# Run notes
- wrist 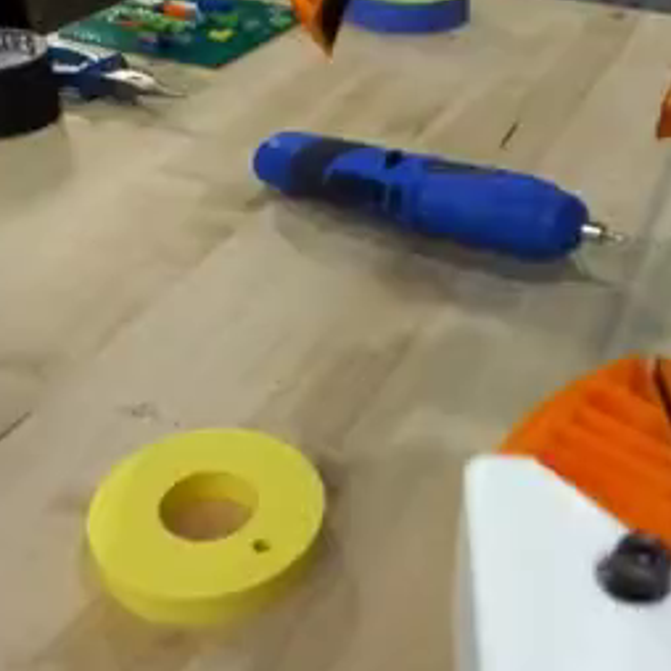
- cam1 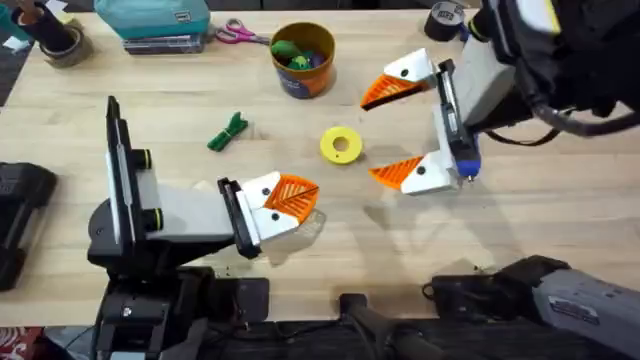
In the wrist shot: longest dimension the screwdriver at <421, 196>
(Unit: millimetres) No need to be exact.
Around 219 mm, longest side.
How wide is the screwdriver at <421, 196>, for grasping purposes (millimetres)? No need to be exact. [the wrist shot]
Maybe 47 mm.
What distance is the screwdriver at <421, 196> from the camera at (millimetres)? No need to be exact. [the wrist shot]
Roughly 545 mm.
